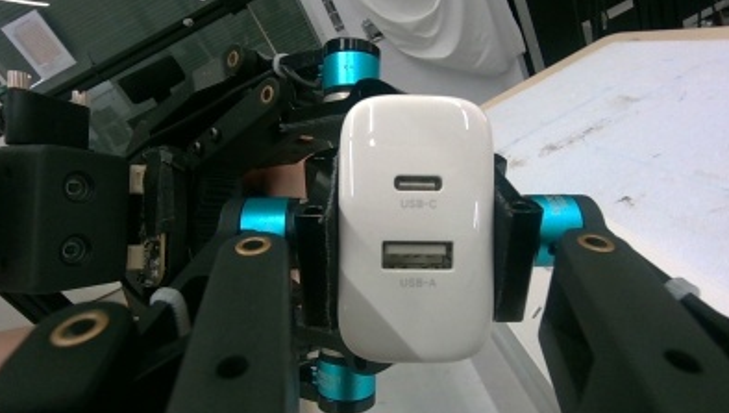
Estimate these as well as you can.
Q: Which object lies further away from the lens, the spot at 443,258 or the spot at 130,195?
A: the spot at 130,195
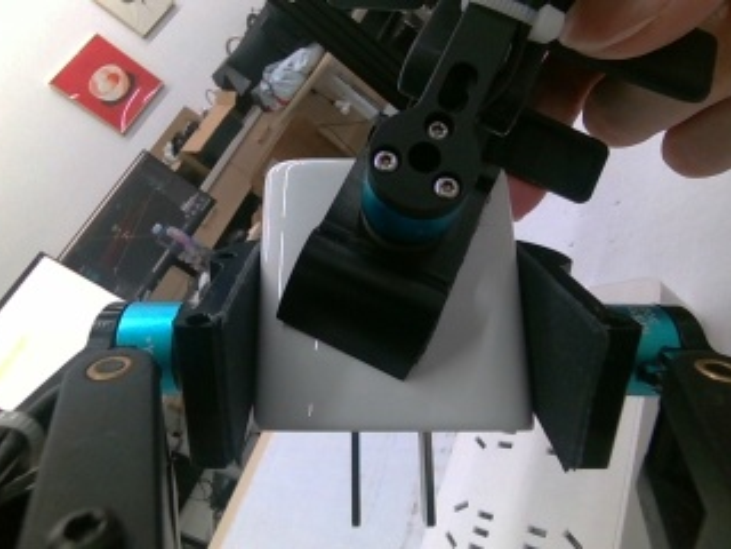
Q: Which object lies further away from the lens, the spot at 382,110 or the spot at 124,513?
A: the spot at 382,110
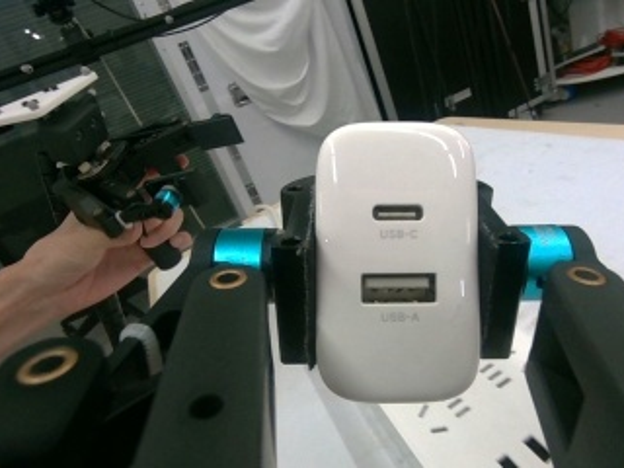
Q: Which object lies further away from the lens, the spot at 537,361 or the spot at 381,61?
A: the spot at 381,61
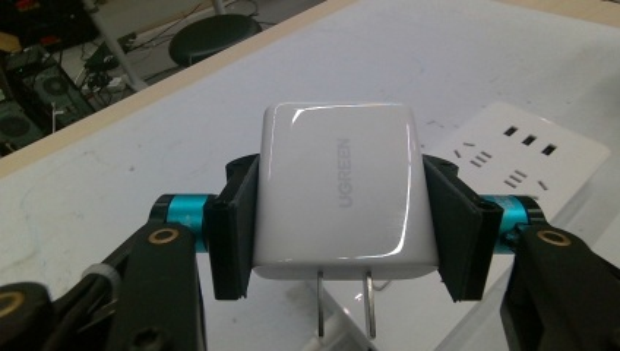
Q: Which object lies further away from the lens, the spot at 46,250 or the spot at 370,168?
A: the spot at 46,250
